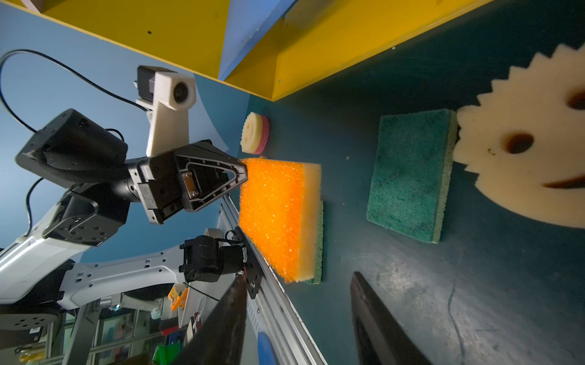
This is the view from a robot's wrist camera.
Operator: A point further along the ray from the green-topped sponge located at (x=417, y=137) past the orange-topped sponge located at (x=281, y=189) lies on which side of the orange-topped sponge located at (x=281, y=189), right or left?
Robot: left
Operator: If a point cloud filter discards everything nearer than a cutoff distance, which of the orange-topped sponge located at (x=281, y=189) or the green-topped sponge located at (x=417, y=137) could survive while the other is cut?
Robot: the green-topped sponge
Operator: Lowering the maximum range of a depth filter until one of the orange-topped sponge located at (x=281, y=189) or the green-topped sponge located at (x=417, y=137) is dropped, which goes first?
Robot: the green-topped sponge
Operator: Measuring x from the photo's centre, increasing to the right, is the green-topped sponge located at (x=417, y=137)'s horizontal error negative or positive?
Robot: positive
